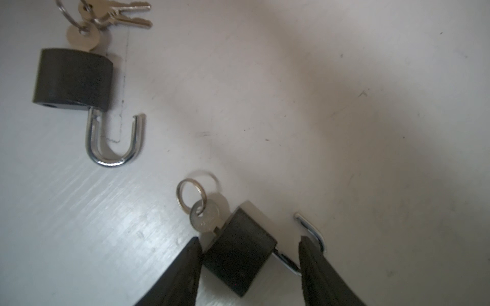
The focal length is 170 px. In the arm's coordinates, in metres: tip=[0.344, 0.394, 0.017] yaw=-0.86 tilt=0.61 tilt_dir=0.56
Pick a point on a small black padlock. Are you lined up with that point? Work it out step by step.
Small black padlock: pixel (240, 249)
Spot straight below the gripper: (249, 246)
Offset right in the picture: about -0.004 m
Offset up in the picture: about 0.000 m
Picture right, in the arm's axes = (cos(yaw), sin(yaw)) = (cos(-0.86), sin(-0.86)) = (0.652, -0.758)
Picture up, in the arm's axes = (-sin(yaw), cos(yaw)) = (0.758, 0.652)
Move = offset right * picture right + offset up * picture up = -0.004 * (0.652, -0.758) + 0.000 * (0.758, 0.652) = (-0.003, 0.003) m
Target = tip + move = (0.344, 0.394) + (-0.003, 0.003) = (0.341, 0.397) m
Length of the move = sqrt((-0.003)^2 + 0.003^2) = 0.004 m
Lined up (within 0.02 m)? 0.004 < 0.02, so yes
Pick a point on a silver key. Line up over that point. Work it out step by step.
Silver key: pixel (204, 217)
Spot straight below the gripper: (249, 246)
Offset right in the picture: about -0.025 m
Offset up in the picture: about 0.014 m
Picture right, in the arm's axes = (cos(yaw), sin(yaw)) = (cos(-0.86), sin(-0.86)) = (0.652, -0.758)
Picture up, in the arm's axes = (-sin(yaw), cos(yaw)) = (0.758, 0.652)
Move = offset right * picture right + offset up * picture up = -0.025 * (0.652, -0.758) + 0.014 * (0.758, 0.652) = (-0.006, 0.028) m
Target = tip + move = (0.344, 0.394) + (-0.006, 0.028) = (0.338, 0.422) m
Length of the move = sqrt((-0.006)^2 + 0.028^2) = 0.029 m
Lined up before moving (within 0.02 m)? 0.029 >= 0.02, so no
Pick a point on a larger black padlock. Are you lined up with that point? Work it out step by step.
Larger black padlock: pixel (72, 78)
Spot straight below the gripper: (249, 246)
Offset right in the picture: about -0.096 m
Offset up in the picture: about 0.085 m
Picture right, in the arm's axes = (cos(yaw), sin(yaw)) = (cos(-0.86), sin(-0.86)) = (0.652, -0.758)
Picture up, in the arm's axes = (-sin(yaw), cos(yaw)) = (0.758, 0.652)
Move = offset right * picture right + offset up * picture up = -0.096 * (0.652, -0.758) + 0.085 * (0.758, 0.652) = (0.002, 0.128) m
Target = tip + move = (0.344, 0.394) + (0.002, 0.128) = (0.346, 0.522) m
Length of the move = sqrt(0.002^2 + 0.128^2) = 0.128 m
Lined up (within 0.02 m)? 0.128 >= 0.02, so no
